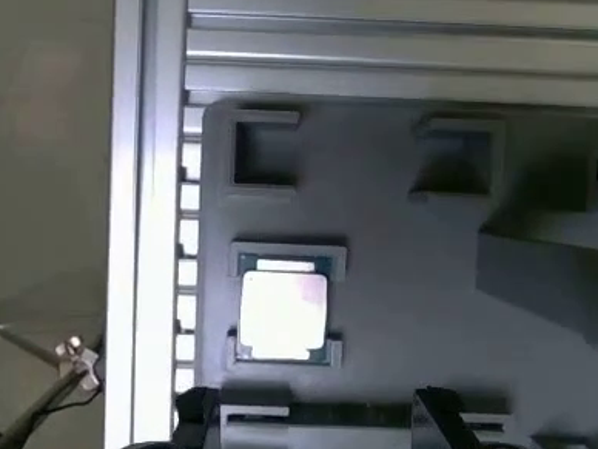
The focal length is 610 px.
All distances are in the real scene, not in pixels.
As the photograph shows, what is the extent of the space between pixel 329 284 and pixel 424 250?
53 millimetres

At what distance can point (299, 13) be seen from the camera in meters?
0.314

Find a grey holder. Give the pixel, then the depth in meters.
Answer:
(419,269), 0.315 meters

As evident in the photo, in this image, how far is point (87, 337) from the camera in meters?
1.166

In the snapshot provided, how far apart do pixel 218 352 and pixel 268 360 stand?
0.089 ft

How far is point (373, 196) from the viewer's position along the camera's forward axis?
0.312 m

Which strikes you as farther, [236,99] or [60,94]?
[60,94]

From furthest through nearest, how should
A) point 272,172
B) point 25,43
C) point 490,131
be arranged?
1. point 25,43
2. point 272,172
3. point 490,131

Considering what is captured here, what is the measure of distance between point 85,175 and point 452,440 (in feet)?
3.766

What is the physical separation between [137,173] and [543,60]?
0.219 meters

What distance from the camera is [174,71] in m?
0.311

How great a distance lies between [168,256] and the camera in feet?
1.034

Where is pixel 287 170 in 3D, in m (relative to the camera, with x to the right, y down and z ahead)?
(-0.006, -0.027, 0.309)

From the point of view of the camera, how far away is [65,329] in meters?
1.168

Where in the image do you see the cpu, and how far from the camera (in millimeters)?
[284, 312], 297 millimeters

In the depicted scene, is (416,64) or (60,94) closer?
(416,64)

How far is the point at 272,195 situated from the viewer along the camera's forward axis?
0.273 meters

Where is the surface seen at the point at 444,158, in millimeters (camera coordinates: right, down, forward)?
(74, -34, 313)

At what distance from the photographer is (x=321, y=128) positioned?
1.015 ft
